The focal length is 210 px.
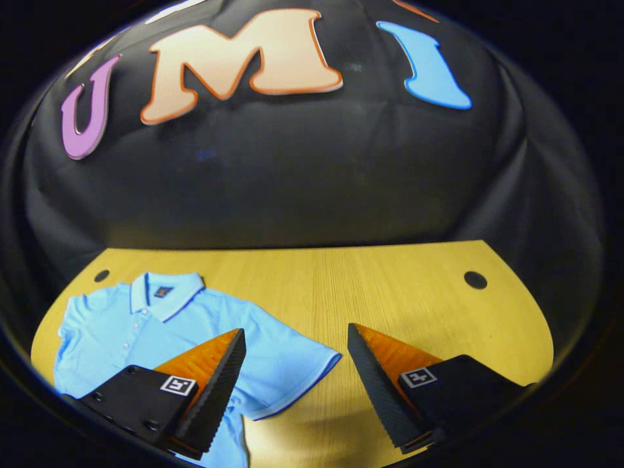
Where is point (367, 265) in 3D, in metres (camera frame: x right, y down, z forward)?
(0.099, 0.063, 0.357)

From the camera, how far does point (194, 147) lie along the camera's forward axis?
0.962ft

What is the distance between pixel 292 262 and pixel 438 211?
344mm

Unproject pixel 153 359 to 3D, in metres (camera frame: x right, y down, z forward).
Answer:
(-0.214, 0.198, 0.170)

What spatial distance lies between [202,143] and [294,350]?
0.387 meters

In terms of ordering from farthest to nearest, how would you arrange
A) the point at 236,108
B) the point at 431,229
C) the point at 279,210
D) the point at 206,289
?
1. the point at 431,229
2. the point at 279,210
3. the point at 206,289
4. the point at 236,108

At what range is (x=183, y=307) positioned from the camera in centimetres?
27.5

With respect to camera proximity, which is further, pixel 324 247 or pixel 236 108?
pixel 324 247

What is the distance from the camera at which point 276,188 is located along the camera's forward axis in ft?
1.170

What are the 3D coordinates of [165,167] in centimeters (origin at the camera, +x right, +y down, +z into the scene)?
(-27.4, -14.8, 30.4)

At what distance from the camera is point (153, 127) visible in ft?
0.824

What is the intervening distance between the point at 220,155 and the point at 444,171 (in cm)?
43.7

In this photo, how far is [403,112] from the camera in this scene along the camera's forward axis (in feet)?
0.942

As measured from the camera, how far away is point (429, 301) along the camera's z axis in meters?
0.267

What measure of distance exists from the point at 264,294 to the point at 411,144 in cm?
39.4

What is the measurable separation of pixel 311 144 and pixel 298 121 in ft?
0.169

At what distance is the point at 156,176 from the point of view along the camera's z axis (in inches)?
12.18

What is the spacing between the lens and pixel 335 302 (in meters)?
0.285

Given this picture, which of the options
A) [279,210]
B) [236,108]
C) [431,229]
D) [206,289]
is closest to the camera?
[236,108]

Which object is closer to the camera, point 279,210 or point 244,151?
point 244,151

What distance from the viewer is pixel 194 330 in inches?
9.15

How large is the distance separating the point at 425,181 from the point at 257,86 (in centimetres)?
36.8

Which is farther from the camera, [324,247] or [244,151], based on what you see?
[324,247]
